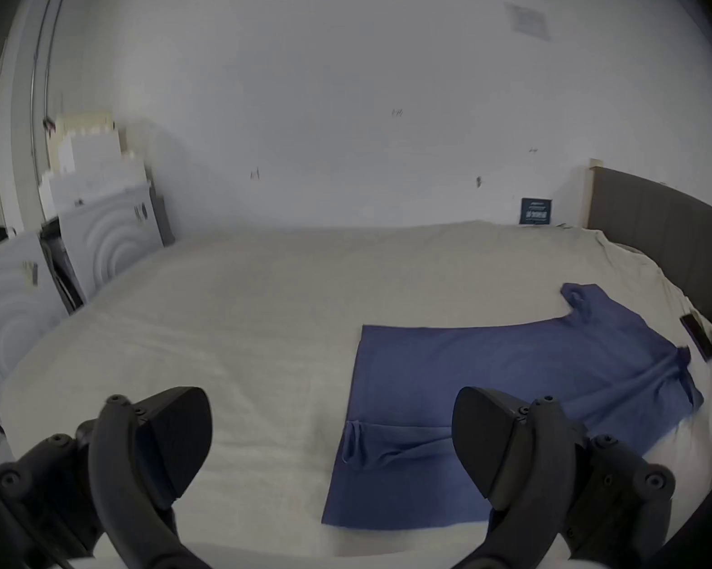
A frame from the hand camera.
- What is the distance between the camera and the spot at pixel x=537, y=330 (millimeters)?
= 407
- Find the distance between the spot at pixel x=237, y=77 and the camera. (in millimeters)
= 799
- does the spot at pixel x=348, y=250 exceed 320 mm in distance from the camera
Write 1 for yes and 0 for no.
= 1
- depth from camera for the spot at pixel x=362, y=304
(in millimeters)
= 533
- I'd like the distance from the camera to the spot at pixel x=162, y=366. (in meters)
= 0.368
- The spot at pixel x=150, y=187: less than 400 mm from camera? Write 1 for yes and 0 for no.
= 0
